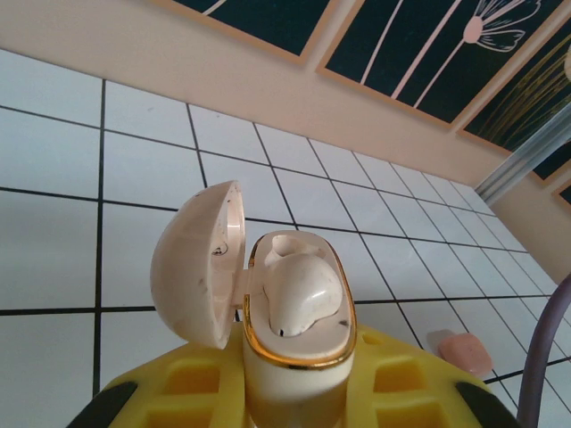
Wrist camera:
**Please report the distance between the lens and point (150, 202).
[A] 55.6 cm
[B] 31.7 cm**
B

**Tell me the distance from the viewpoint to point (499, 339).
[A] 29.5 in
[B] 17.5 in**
B

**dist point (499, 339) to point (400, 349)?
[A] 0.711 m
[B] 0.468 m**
B

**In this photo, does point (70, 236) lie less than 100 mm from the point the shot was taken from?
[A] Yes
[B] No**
B

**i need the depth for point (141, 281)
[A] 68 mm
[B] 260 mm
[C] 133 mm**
B

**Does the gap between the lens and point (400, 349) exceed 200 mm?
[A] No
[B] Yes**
A

